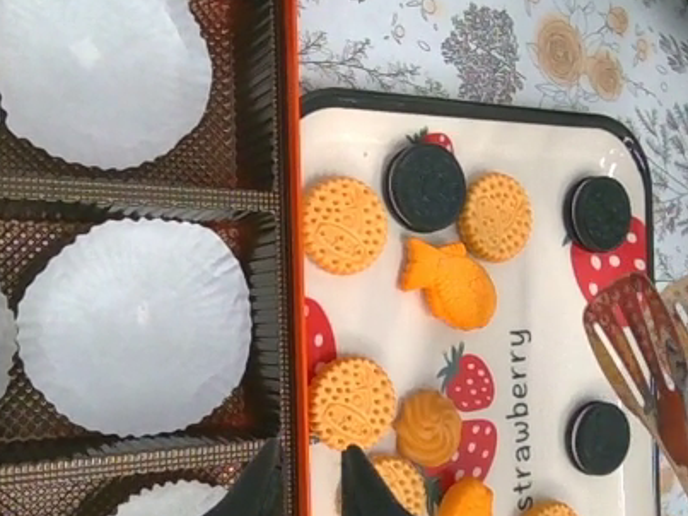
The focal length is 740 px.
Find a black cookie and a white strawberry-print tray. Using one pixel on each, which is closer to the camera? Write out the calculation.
Black cookie: pixel (425, 187), depth ≈ 38.4 cm
White strawberry-print tray: pixel (516, 371), depth ≈ 42.9 cm
Depths: 38.4 < 42.9
Closer: black cookie
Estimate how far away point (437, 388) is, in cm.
40.3
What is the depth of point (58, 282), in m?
0.301
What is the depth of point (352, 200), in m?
0.360
